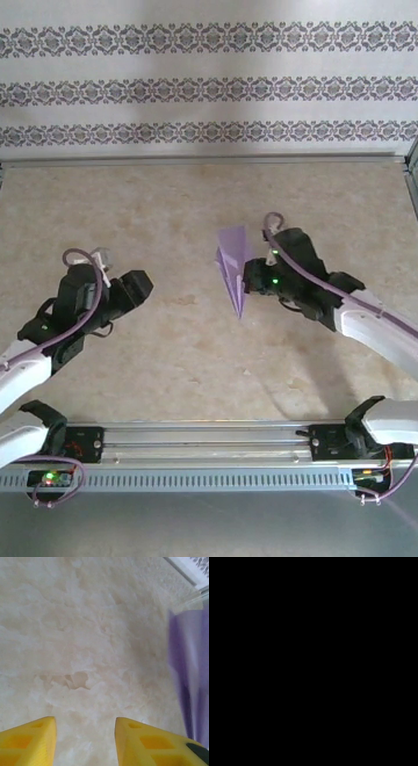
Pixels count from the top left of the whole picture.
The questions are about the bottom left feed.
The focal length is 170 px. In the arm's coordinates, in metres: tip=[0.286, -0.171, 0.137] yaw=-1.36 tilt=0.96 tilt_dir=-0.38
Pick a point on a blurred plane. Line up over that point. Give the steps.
Blurred plane: pixel (198, 675)
Going straight down, the gripper lands at: (15, 719)
Gap right in the image ~ 0.180 m
Gap up in the image ~ 0.053 m
Image right, in the arm's axes = (cos(yaw), sin(yaw)) = (cos(-1.36), sin(-1.36)) = (0.209, -0.978)
Image up, in the arm's axes = (-sin(yaw), cos(yaw)) = (0.978, 0.209)
Move = gap right * image right + gap up * image up = 0.180 * (0.209, -0.978) + 0.053 * (0.978, 0.209) = (0.089, -0.165) m
Target = tip + move = (0.286, -0.171) + (0.089, -0.165) = (0.375, -0.336) m
Length of the move = sqrt(0.089**2 + (-0.165)**2) = 0.187 m
Lined up before moving (within 0.02 m)? 0.187 >= 0.02, so no
